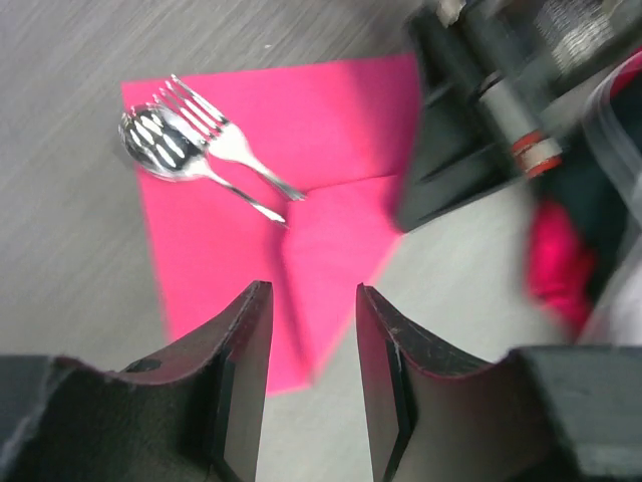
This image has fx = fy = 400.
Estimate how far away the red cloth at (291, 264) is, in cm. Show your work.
Physical size ≈ 20.5 cm
Opposite edges: (272, 70), (303, 386)
Apparent size = √((303 − 272)² + (386 − 70)²) = 318 px
Distance from the camera = focal length × physical size ÷ apparent size = 400 × 20.5 ÷ 318 = 25.8 cm
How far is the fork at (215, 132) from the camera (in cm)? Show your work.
Physical size ≈ 10.4 cm
Opposite edges: (163, 88), (295, 200)
Apparent size = √((295 − 163)² + (200 − 88)²) = 173 px
Distance from the camera = focal length × physical size ÷ apparent size = 400 × 10.4 ÷ 173 = 24.0 cm
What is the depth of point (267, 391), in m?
0.252
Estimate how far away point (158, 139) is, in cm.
21.8
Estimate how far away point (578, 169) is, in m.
0.266
